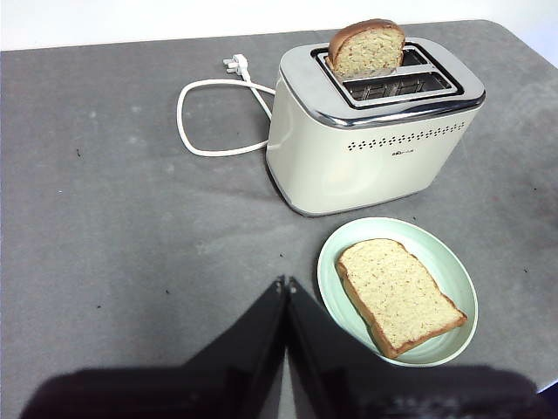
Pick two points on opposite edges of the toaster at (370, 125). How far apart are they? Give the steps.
Physical size: about 25.4 cm
Opposite edges: (269, 132), (472, 119)
Size in the image = sqrt((472 - 269)^2 + (132 - 119)^2) = 203 px
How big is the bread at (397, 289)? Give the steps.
Physical size: about 14.0 cm
Opposite edges: (368, 240), (426, 339)
Size in the image = sqrt((426 - 368)^2 + (339 - 240)^2) = 115 px
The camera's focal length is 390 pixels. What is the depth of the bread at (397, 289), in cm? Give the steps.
Depth = focal length * physical size / size in the image = 390 * 14.0 / 115 = 47.5 cm
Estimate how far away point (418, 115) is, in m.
0.438
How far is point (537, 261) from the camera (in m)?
0.568
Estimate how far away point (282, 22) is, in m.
0.848
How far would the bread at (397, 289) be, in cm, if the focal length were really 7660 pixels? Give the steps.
Depth = focal length * physical size / size in the image = 7660 * 14.0 / 115 = 932.5 cm
